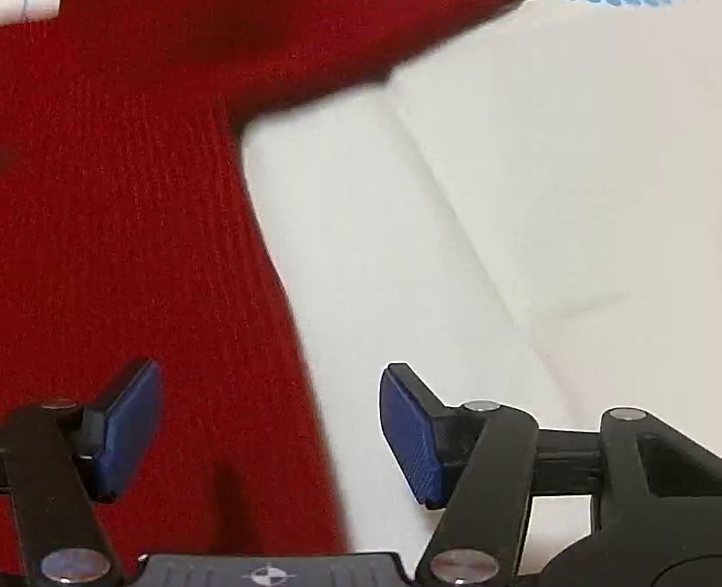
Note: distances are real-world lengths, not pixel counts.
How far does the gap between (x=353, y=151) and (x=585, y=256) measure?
122mm

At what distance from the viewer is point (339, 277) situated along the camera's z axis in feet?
0.884

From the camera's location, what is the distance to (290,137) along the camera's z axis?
322 mm

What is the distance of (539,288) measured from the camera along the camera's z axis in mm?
260

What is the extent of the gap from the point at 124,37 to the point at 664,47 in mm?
323

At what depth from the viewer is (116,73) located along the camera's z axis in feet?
1.078

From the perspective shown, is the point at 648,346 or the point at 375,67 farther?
the point at 375,67

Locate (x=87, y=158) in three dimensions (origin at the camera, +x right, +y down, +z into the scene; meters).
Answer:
(-0.130, -0.064, 0.292)

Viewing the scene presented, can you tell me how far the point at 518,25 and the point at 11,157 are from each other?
0.300 meters

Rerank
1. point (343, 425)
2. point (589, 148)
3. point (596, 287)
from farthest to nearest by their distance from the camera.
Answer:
point (589, 148), point (596, 287), point (343, 425)

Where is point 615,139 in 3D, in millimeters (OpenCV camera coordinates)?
(129, -73, 308)

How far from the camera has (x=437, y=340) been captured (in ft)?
0.816

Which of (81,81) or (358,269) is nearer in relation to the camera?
(358,269)

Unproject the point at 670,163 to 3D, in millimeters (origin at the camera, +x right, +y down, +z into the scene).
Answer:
(154, -59, 296)

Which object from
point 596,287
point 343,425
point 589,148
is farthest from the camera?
point 589,148

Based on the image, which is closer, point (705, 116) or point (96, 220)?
point (96, 220)

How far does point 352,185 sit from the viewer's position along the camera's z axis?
0.983ft

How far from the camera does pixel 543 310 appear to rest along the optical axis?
254mm

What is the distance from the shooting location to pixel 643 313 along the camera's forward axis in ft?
0.818

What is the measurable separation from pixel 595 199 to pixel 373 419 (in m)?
0.145

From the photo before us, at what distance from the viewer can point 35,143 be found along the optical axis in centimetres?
29.9

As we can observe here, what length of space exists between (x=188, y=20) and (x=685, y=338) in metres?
0.297

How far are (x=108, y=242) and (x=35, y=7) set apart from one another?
317 mm
